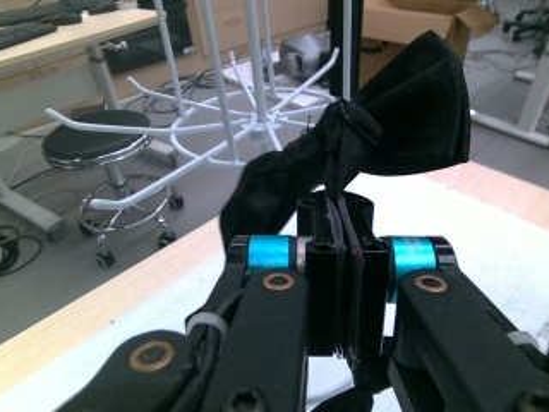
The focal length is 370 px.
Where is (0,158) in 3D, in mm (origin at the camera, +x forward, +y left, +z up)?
(1943, 1376, 238)

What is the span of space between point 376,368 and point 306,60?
2249mm

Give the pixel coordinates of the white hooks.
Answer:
(215,129)

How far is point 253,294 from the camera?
6.9 centimetres

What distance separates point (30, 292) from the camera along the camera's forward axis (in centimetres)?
125.0

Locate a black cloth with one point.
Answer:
(378, 129)

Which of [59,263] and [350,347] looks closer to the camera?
[350,347]

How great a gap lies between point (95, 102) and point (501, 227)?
6.150 ft

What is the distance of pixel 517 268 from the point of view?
363 mm

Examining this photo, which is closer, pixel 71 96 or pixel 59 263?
pixel 59 263

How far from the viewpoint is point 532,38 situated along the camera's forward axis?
289.7 centimetres

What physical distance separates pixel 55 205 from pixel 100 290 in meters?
1.386

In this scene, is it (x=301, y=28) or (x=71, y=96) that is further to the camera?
(x=301, y=28)

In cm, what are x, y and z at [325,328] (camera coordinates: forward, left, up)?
(8.5, -1.2, -2.8)

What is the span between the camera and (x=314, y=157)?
141 millimetres

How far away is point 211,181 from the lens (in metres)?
1.655

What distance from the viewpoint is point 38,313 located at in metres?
1.185

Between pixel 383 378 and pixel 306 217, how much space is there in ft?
0.158

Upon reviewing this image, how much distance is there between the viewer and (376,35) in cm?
176.3
